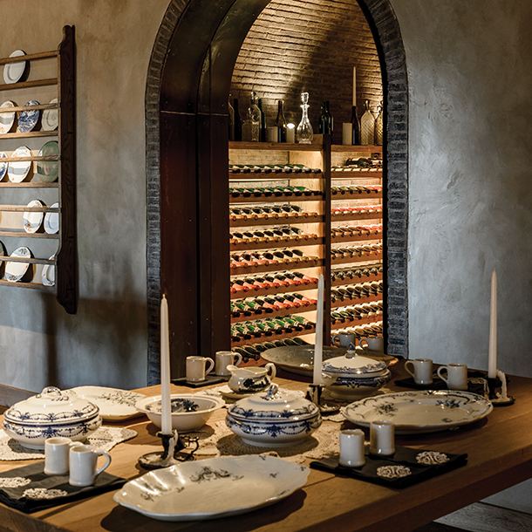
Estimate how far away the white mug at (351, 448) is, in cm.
157.1
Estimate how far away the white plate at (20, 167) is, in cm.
542.2
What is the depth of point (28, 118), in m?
5.34
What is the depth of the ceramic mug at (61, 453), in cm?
153.9
